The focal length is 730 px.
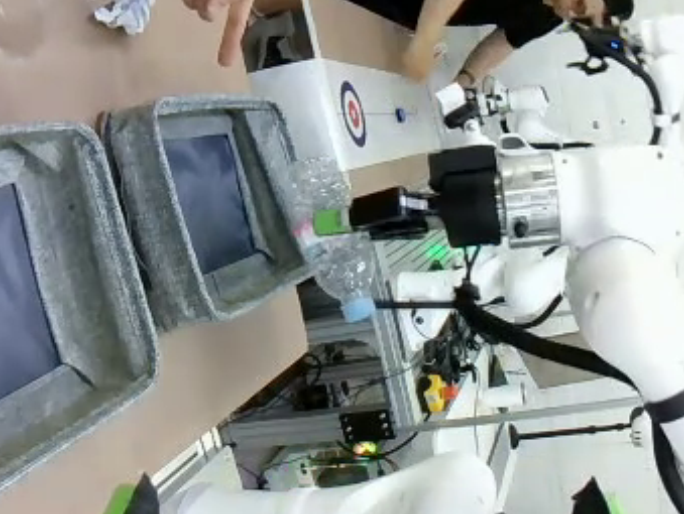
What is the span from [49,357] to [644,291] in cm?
49.0

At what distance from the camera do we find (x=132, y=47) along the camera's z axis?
2.461 ft

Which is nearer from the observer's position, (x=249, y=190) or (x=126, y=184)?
(x=126, y=184)

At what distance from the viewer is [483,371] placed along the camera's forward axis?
2.255 metres

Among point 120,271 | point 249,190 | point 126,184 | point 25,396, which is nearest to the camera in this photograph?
point 25,396

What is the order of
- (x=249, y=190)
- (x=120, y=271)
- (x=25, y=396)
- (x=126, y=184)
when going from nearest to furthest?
(x=25, y=396)
(x=120, y=271)
(x=126, y=184)
(x=249, y=190)

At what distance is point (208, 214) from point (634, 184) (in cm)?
46.2

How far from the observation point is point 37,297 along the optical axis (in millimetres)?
561

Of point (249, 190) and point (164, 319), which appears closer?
point (164, 319)

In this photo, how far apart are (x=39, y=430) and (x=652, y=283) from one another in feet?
1.654

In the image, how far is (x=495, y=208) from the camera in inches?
25.03

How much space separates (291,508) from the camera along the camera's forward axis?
2.809 ft

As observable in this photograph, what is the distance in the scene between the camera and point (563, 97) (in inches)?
100.74

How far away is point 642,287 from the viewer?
57.2cm

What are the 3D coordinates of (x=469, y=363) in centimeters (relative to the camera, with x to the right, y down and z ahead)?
(38.1, 31.6, 215.5)

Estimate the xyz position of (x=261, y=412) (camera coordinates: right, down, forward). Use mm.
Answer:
(-244, 469, 2181)

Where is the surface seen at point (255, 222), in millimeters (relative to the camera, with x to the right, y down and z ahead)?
(-108, -44, 916)

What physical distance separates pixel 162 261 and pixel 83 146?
151 mm

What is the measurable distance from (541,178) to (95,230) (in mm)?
384

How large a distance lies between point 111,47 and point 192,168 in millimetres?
170

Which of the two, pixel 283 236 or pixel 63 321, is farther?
pixel 283 236

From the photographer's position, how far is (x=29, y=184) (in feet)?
1.839

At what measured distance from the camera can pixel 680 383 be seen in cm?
56.2
